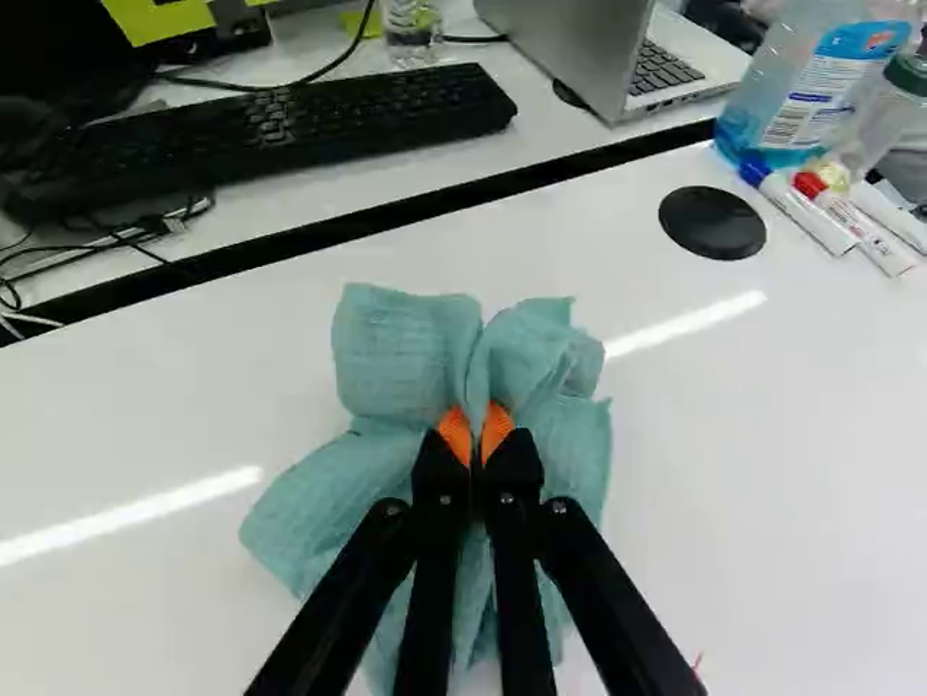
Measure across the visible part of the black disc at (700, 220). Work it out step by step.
True size ≈ 8.9 cm
Edge pixels: (660, 211), (765, 235)
Size in the image = sqrt((765 - 660)^2 + (235 - 211)^2) = 108 px
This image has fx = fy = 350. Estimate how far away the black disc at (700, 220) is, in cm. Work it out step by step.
Depth = focal length * true size / size in the image = 350 * 8.9 / 108 = 28.8 cm
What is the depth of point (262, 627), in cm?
17.0
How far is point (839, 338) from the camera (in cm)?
24.6
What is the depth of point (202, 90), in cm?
38.5
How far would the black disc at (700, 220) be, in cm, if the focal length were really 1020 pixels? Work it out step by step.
Depth = focal length * true size / size in the image = 1020 * 8.9 / 108 = 84.1 cm
